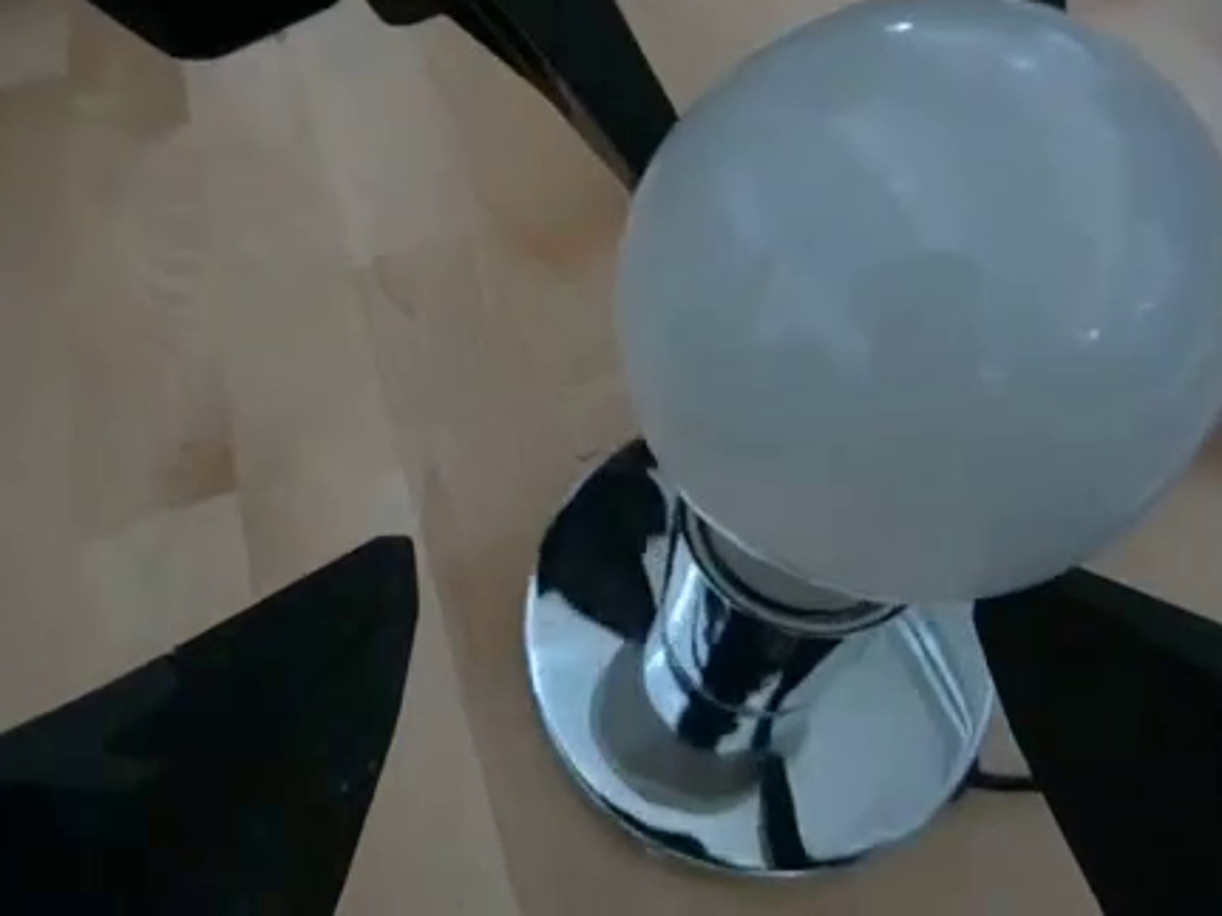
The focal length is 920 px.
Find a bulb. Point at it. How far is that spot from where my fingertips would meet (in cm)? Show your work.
Where the fingertips would meet: at (695, 566), depth ≈ 10.9 cm
Bulb: at (937, 259), depth ≈ 7.5 cm
Forward = object depth - fingertip depth = 7.5 - 10.9 = -3.4 cm
Right of the fingertips ≈ 1.6 cm
Down from the fingertips ≈ -3.1 cm
Total distance = √(forward² + right² + down²) = √((-3.4)² + 1.6² + (-3.1)²) = 4.9 cm
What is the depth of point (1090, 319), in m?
0.074
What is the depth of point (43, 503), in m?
0.242
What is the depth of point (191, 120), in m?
0.328
